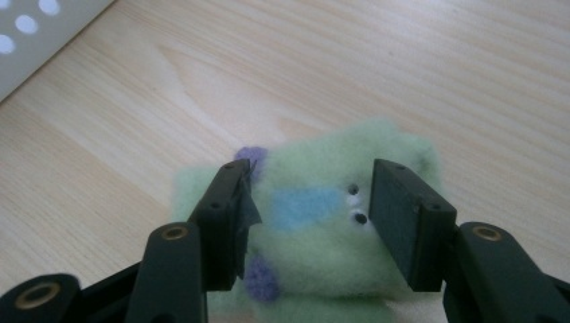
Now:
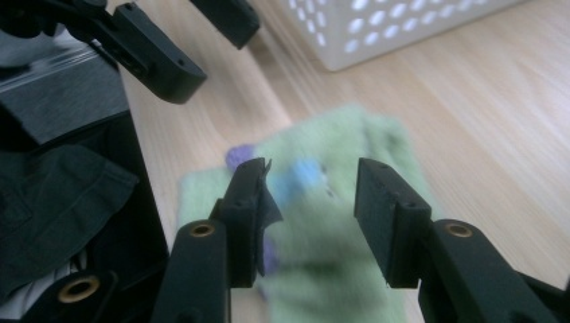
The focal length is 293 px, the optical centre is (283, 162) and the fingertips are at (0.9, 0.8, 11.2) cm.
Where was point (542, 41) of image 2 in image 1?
[184, 6]
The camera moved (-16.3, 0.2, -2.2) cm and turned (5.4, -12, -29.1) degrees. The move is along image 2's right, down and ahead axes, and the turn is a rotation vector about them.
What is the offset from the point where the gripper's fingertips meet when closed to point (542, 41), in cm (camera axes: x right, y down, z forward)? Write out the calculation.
Same point in image 1: (184, 6)
Lens distortion: small
Without the rotation = (184, 6) rotated by (-5.4, 12, 29.1) degrees = (324, 30)
Parallax in x = 324 - 542 = -218 px
Pixels from centre = 324 - 283 = 41 px
Depth = (focal length × move right - pixels from centre × move ahead) / parallax = (293 × (-16.3) - 41 × (-2.2)) / (-218) = (-4775.9 - (-90.2)) / (-218) = -4685.7 / (-218) = 21.5 cm
Right of the camera ≈ 19.2 cm
Down from the camera ≈ -9.0 cm
From the fingertips = (right, down, depth) - fingertips = (19.2, -9.0, 21.5) - (0.9, 0.8, 11.2) = (18.3, -9.8, 10.3) cm
Between the fingers? no
